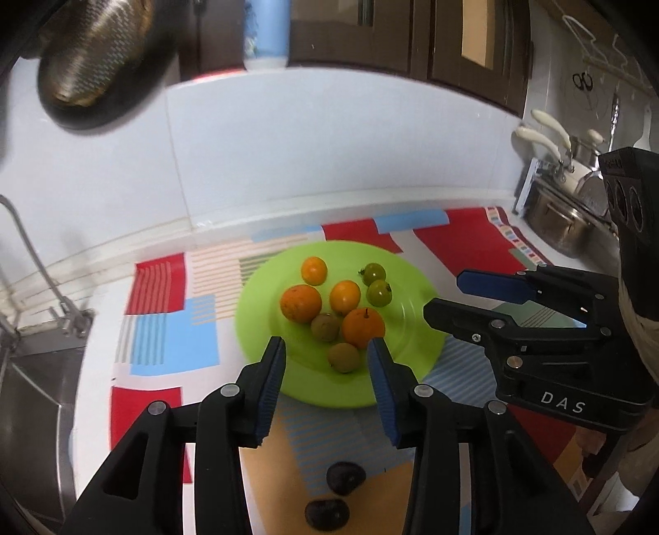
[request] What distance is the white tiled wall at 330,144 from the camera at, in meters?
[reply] Looks like 0.31 m.
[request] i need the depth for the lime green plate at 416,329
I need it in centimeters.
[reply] Roughly 25 cm.
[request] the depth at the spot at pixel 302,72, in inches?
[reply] Looks like 9 in.
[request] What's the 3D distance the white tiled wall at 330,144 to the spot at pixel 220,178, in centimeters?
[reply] I'd say 16 cm.
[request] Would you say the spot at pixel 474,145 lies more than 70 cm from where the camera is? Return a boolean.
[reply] false
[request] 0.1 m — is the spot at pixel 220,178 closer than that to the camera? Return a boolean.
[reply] false
